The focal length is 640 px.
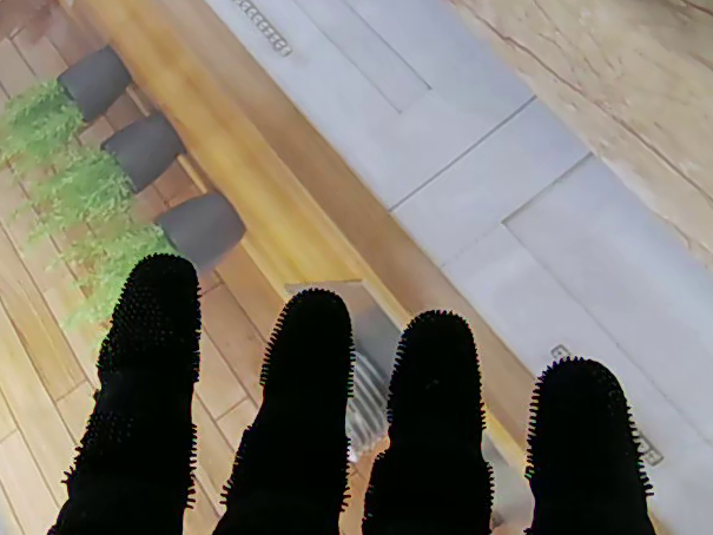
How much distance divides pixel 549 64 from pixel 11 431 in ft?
1.30

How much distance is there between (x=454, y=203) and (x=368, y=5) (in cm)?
15.8

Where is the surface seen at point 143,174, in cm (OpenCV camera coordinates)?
(-15.6, -6.8, 45.2)

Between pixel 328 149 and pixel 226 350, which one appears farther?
pixel 328 149

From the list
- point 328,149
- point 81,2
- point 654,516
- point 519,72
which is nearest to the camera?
point 654,516

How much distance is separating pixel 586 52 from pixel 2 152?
1.349ft

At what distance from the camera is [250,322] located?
1.355 feet

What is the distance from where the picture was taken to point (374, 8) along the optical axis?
0.46m

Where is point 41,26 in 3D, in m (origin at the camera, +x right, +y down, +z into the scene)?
(-0.261, -0.201, 0.497)

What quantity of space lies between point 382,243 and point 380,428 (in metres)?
0.12

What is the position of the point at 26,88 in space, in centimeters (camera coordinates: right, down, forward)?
(-26.7, -14.5, 48.5)

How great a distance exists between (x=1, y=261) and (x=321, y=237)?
23.5cm

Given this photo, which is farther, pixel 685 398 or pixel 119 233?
pixel 119 233

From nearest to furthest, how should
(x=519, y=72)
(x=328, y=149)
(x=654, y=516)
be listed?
(x=654, y=516) → (x=519, y=72) → (x=328, y=149)

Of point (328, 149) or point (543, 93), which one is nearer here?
point (543, 93)

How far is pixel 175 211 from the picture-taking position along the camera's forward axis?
44.1 centimetres

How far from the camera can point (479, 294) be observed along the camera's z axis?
413mm

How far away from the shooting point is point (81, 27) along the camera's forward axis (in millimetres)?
492

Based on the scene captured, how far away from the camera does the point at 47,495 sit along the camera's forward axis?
1.249 feet

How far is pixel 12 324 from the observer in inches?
16.51

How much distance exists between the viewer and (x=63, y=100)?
0.48 m

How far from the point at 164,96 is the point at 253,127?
7.9 centimetres

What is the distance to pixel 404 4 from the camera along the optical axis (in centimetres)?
45.8
